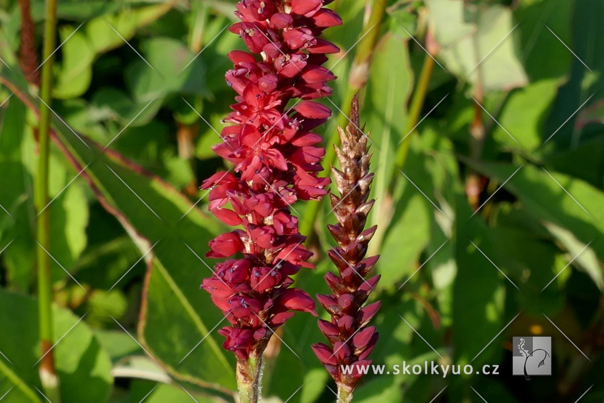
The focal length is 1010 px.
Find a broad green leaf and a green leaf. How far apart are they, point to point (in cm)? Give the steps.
Broad green leaf: at (386, 120), depth ≈ 39.2 cm
Green leaf: at (474, 291), depth ≈ 40.4 cm
Difference in the image plane ≈ 7.6 cm
Depth difference = 40.4 - 39.2 = 1.2 cm
Straight-line distance = sqrt(difference in the image plane^2 + depth difference^2) = sqrt(7.6^2 + 1.2^2) = 7.7 cm
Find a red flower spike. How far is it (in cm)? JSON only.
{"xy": [349, 262], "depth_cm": 23.1}
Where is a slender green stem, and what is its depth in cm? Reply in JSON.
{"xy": [416, 109], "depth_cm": 36.5}
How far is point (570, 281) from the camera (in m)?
0.44
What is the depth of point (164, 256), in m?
0.33
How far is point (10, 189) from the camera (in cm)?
39.9
